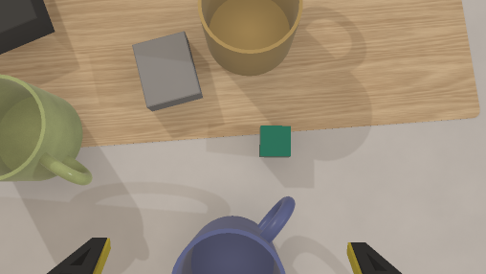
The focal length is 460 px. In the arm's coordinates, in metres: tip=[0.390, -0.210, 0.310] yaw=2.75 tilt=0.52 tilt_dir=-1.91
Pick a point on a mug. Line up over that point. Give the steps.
Mug: at (232, 273)
Going straight down, the gripper lands at: (239, 201)
Gap right in the image ≈ -0.005 m
Gap up in the image ≈ -0.062 m
Image right, in the arm's axes = (cos(yaw), sin(yaw)) = (cos(2.75), sin(2.75)) = (-0.924, 0.382)
Image up, in the arm's axes = (-sin(yaw), cos(yaw)) = (-0.382, -0.924)
Move = gap right · image right + gap up · image up = -0.005 · (-0.924, 0.382) + (-0.062) · (-0.382, -0.924) = (0.028, 0.055) m
Goal = tip + move = (0.390, -0.210) + (0.028, 0.055) = (0.418, -0.155) m
Distance to move = √(0.028² + 0.055²) = 0.062 m
Lined up before moving (within 0.02 m)? 0.062 ≥ 0.02, so no
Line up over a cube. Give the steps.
Cube: at (275, 141)
Going straight down, the gripper lands at: (239, 201)
Gap right in the image ≈ 0.032 m
Gap up in the image ≈ 0.054 m
Image right, in the arm's axes = (cos(yaw), sin(yaw)) = (cos(2.75), sin(2.75)) = (-0.924, 0.382)
Image up, in the arm's axes = (-sin(yaw), cos(yaw)) = (-0.382, -0.924)
Move = gap right · image right + gap up · image up = 0.032 · (-0.924, 0.382) + 0.054 · (-0.382, -0.924) = (-0.050, -0.038) m
Goal = tip + move = (0.390, -0.210) + (-0.050, -0.038) = (0.340, -0.248) m
Distance to move = √((-0.050)² + (-0.038)²) = 0.063 m
Lined up before moving (within 0.02 m)? 0.063 ≥ 0.02, so no
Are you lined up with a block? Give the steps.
Block: at (166, 71)
Going straight down, the gripper lands at: (239, 201)
Gap right in the image ≈ -0.067 m
Gap up in the image ≈ 0.117 m
Image right, in the arm's axes = (cos(yaw), sin(yaw)) = (cos(2.75), sin(2.75)) = (-0.924, 0.382)
Image up, in the arm's axes = (-sin(yaw), cos(yaw)) = (-0.382, -0.924)
Move = gap right · image right + gap up · image up = -0.067 · (-0.924, 0.382) + 0.117 · (-0.382, -0.924) = (0.017, -0.134) m
Goal = tip + move = (0.390, -0.210) + (0.017, -0.134) = (0.407, -0.344) m
Distance to move = √(0.017² + (-0.134)²) = 0.135 m
Lined up (within 0.02 m)? 0.135 ≥ 0.02, so no
